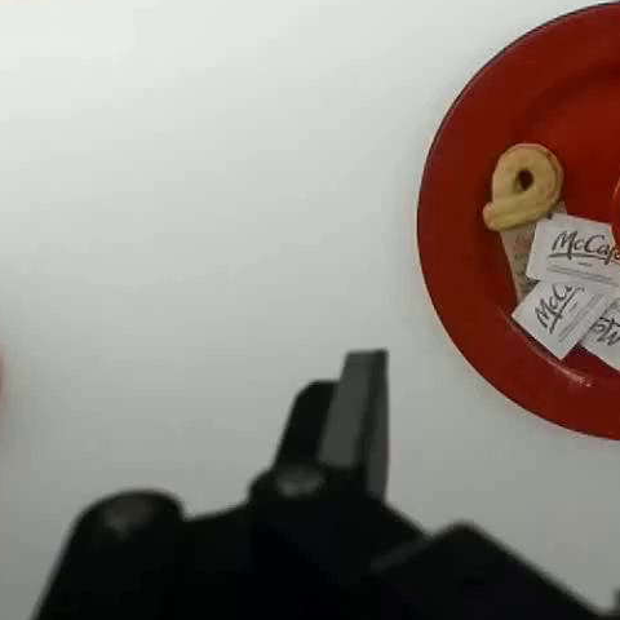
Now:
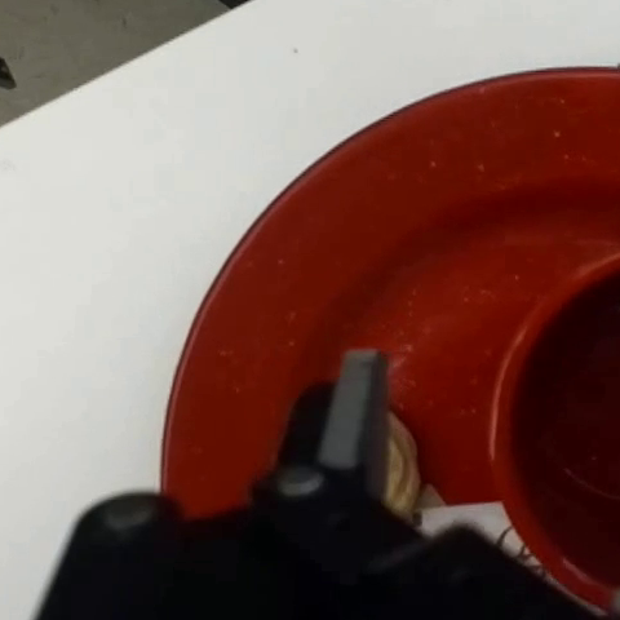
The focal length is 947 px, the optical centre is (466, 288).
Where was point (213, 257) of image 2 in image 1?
[485, 44]
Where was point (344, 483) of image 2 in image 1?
on the gripper
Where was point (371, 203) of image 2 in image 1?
[585, 46]
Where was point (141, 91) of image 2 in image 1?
out of view
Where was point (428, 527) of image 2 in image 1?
[554, 225]
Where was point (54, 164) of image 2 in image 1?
out of view
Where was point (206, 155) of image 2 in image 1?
out of view
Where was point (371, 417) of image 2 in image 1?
on the gripper
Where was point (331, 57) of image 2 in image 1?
out of view
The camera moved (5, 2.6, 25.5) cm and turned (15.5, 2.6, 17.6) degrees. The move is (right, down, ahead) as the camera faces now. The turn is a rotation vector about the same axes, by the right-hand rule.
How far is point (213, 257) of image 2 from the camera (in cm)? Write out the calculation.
Match in image 1: (485, 44)
Lens distortion: small
With the camera's turn undone = (485, 44) rotated by (-15.5, -2.6, -17.6) degrees = (409, 313)
Parallax in x = 409 − 213 = 196 px
Pixels from centre = 409 − 466 = -57 px
Depth = (focal length × move right − pixels from centre × move ahead) / parallax = (947 × 5 − (-57) × 25.5) / 196 = (4735 − (-1453.5)) / 196 = 6188.5 / 196 = 31.6 cm
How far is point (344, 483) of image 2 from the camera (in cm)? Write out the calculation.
Match in image 1: it moves with the camera, so can't triangulate
Depth ≈ 11.5 cm
